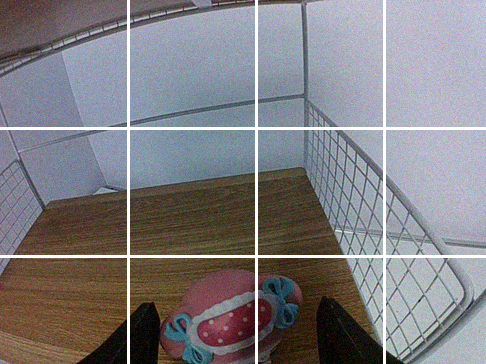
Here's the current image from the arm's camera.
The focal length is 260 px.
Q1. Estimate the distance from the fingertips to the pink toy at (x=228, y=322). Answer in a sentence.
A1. The distance separating the pink toy at (x=228, y=322) from the fingertips is 19 millimetres.

